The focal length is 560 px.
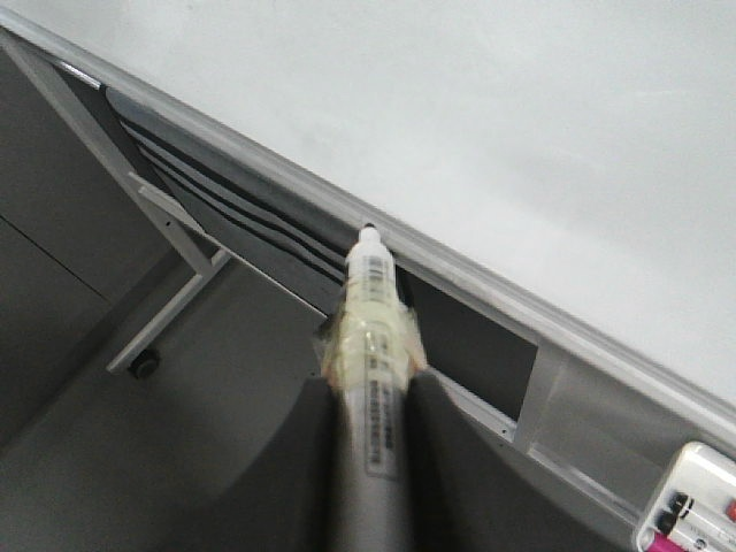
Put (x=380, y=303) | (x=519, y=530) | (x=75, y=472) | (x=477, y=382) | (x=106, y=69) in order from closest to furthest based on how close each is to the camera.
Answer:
1. (x=519, y=530)
2. (x=380, y=303)
3. (x=106, y=69)
4. (x=477, y=382)
5. (x=75, y=472)

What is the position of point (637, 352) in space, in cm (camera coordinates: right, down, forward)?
(13.0, 4.4, 27.9)

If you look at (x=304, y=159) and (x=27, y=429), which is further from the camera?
(x=27, y=429)

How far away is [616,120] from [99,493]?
3.903 feet

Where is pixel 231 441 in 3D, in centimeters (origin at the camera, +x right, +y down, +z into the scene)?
(-28.0, 35.1, 112.2)

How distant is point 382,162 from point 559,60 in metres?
0.115

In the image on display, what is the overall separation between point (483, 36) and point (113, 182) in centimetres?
91.0

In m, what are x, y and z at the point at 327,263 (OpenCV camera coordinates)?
(-0.045, 0.000, 0.555)

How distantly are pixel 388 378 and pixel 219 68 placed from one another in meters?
0.324

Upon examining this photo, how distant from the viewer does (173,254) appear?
49.16 inches

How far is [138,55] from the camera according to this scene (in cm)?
42.6

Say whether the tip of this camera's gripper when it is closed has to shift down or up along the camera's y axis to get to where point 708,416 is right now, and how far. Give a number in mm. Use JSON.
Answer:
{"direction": "down", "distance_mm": 40}

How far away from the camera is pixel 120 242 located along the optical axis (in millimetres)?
1110

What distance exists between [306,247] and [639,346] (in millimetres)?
348

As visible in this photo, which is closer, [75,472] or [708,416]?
[708,416]

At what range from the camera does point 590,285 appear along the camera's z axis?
28.0 centimetres

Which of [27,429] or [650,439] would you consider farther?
[27,429]

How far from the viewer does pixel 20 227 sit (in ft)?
3.030

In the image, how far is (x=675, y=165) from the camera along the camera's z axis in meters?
0.235

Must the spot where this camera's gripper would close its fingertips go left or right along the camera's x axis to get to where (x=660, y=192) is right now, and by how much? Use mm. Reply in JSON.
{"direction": "right", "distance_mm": 122}

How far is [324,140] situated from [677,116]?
0.638 ft

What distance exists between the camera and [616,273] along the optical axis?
0.269 metres

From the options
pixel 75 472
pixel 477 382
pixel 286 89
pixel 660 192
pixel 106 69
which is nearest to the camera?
pixel 660 192

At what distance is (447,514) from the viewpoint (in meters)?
0.071

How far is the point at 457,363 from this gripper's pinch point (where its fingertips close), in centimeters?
50.3

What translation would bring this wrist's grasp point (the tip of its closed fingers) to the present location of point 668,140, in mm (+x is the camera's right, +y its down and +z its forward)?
(121, -82, 116)

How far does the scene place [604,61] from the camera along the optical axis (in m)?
0.235
